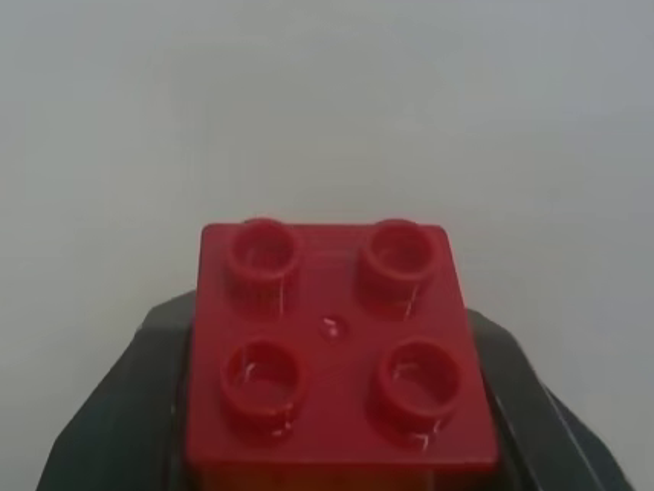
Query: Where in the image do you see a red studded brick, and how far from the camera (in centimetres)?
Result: (338, 347), 6.8 centimeters
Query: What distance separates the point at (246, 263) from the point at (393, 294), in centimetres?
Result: 1.8
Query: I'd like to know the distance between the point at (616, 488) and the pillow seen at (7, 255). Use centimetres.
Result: not visible
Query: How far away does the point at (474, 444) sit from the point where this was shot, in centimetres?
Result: 6.2
